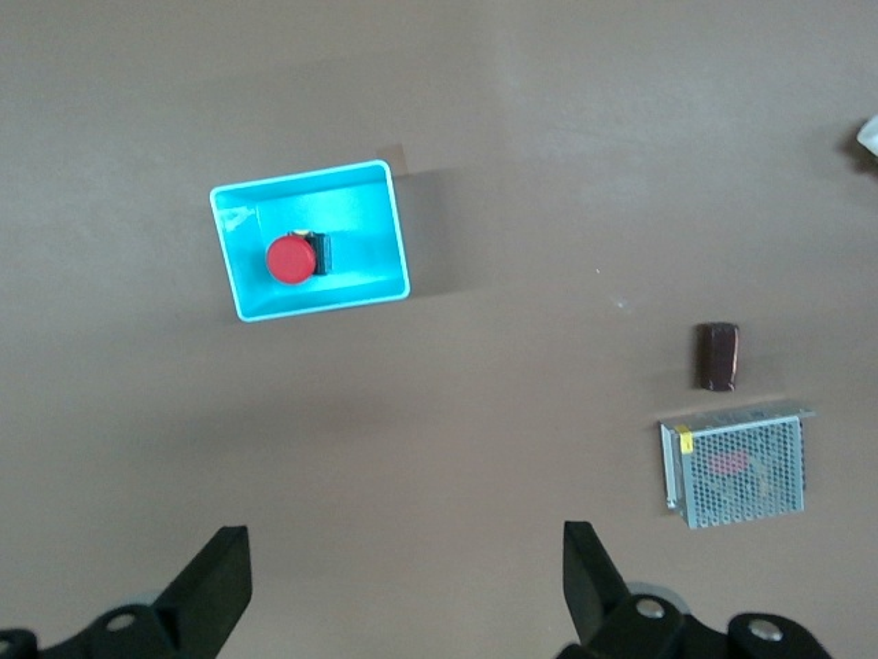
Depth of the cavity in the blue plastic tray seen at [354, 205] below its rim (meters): 0.07 m
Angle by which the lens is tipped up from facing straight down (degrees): 12°
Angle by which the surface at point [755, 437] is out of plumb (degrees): 87°
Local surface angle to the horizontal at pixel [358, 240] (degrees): 2°
